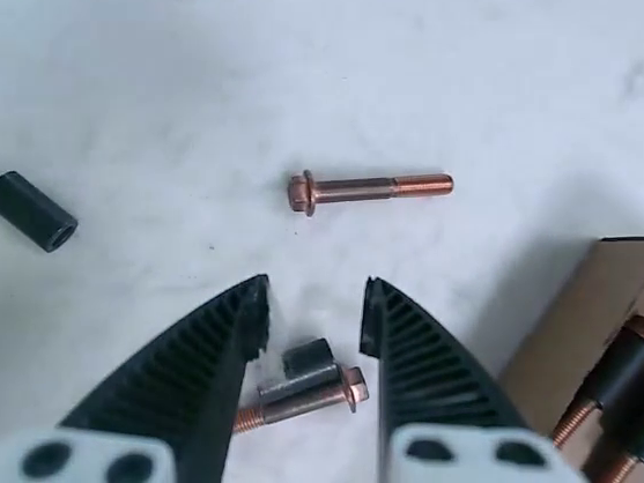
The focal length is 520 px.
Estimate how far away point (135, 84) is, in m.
0.23
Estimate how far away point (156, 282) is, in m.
0.22
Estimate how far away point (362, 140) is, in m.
0.23
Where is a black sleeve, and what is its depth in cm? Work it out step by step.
Position in the image: (310, 362)
Endpoints: (288, 350), (302, 390)
Size in the image = sqrt((302 - 288)**2 + (390 - 350)**2) = 42 px
True size ~ 1.7 cm
Distance from the camera = focal length * true size / size in the image = 520 * 1.7 / 42 = 21.0 cm
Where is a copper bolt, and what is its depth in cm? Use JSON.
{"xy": [301, 400], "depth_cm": 21.3}
